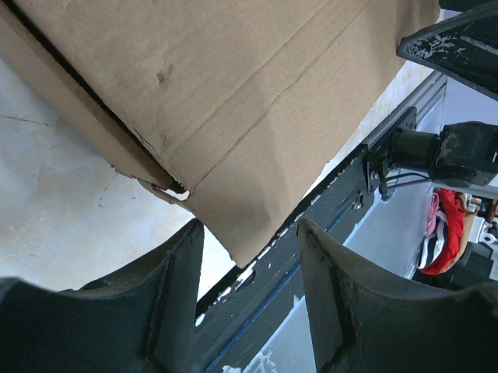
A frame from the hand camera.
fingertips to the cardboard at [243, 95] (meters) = 0.062
